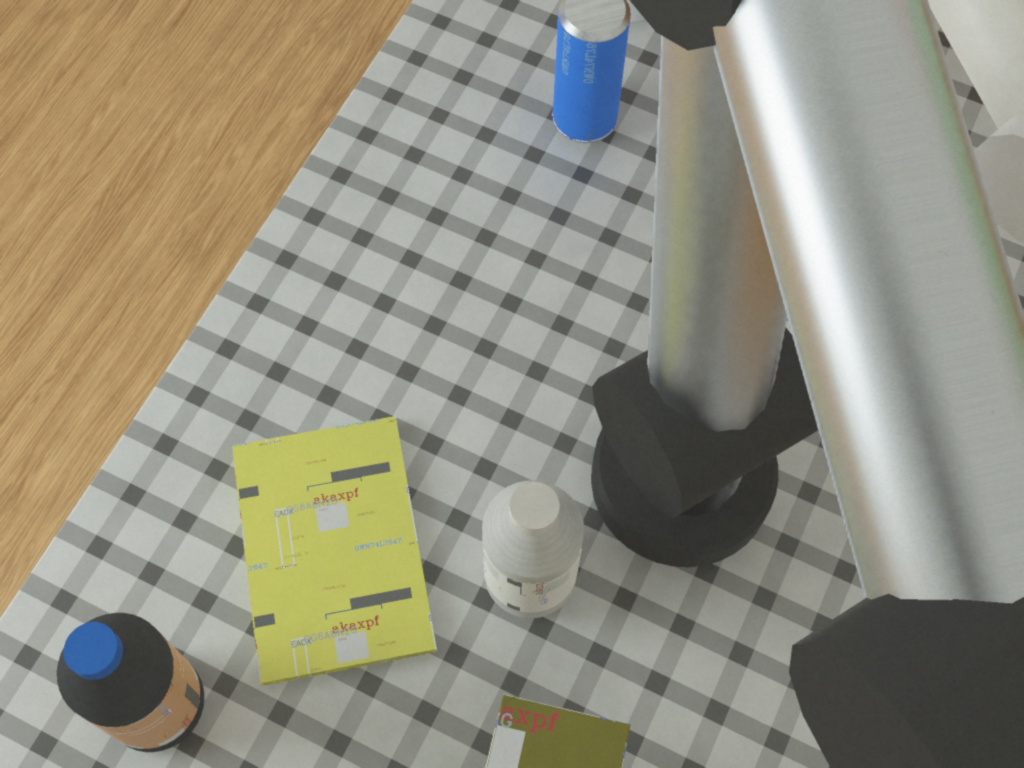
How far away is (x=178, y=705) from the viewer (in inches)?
32.48

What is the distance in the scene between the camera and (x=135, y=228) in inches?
81.39

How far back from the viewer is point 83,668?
2.427 ft

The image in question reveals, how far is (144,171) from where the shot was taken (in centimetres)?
211.2

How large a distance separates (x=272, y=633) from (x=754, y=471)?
34.9 centimetres

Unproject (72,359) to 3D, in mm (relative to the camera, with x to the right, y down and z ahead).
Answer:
(-657, -37, 1972)

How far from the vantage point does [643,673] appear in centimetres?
89.3

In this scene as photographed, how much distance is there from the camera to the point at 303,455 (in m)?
0.948

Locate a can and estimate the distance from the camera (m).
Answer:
(589, 67), 0.981 m

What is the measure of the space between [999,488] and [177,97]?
1.960 meters

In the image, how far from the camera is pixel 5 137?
7.013 feet

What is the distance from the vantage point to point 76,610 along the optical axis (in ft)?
2.983

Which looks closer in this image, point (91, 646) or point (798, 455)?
point (91, 646)

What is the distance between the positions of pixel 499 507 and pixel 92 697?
0.264m

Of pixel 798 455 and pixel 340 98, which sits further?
pixel 340 98

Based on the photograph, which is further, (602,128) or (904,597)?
(602,128)

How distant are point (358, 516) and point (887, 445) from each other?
0.557m

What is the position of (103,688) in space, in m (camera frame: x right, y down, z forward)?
(-0.235, 0.175, 0.759)
